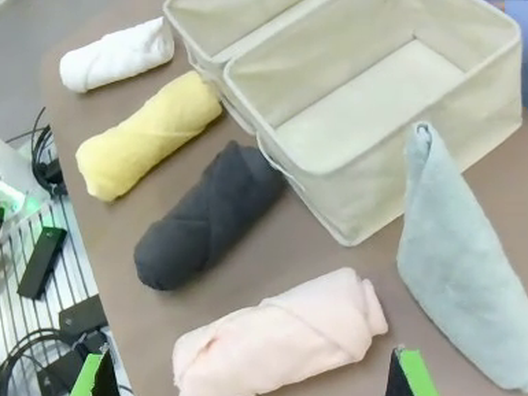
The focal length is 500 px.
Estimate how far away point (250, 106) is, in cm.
51.6
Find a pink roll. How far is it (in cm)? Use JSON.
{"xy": [313, 329], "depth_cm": 44.4}
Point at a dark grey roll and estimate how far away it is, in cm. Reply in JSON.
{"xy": [236, 189], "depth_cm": 57.0}
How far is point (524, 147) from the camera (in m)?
0.52
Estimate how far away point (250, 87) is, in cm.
59.5
